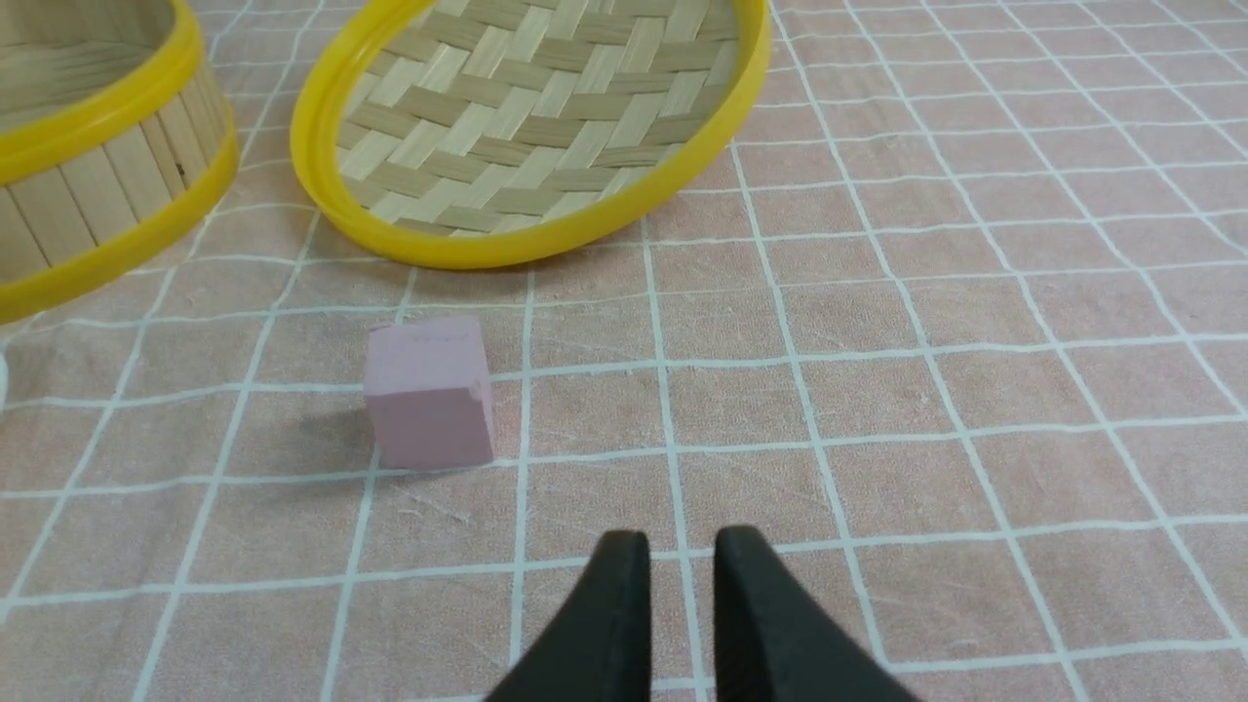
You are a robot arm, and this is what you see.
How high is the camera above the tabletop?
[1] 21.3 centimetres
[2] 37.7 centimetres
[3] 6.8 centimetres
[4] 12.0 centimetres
1

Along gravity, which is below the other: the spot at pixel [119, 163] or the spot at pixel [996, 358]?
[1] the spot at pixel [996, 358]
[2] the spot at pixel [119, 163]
1

